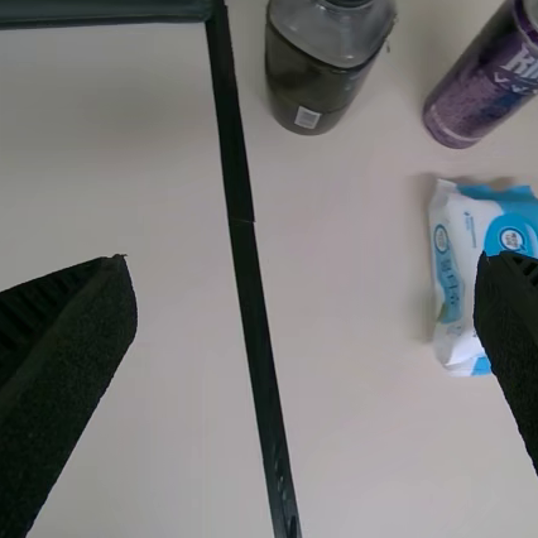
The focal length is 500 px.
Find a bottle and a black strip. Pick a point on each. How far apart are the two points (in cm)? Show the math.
Bottle: pixel (332, 8), depth: about 25.3 cm
Black strip: pixel (217, 27), depth: about 39.5 cm
Offset in the image plane: about 10.7 cm
Depth offset = 39.5 - 25.3 = 14.2 cm
Total distance = sqrt(offset in the image plane^2 + depth offset^2) = sqrt(10.7^2 + 14.2^2) = 17.8 cm
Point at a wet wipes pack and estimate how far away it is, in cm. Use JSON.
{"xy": [475, 220], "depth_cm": 35.7}
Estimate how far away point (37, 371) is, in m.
0.08
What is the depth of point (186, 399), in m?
0.34
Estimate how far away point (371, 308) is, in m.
0.38
